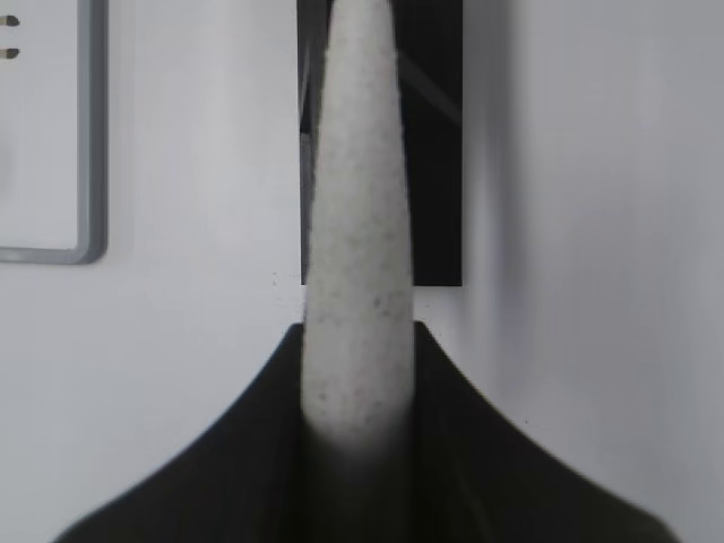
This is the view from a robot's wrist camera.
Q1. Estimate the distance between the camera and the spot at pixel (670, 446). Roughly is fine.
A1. 27 centimeters

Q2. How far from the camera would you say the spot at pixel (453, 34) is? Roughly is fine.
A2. 26 centimeters

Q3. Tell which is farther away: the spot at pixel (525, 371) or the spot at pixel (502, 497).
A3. the spot at pixel (525, 371)

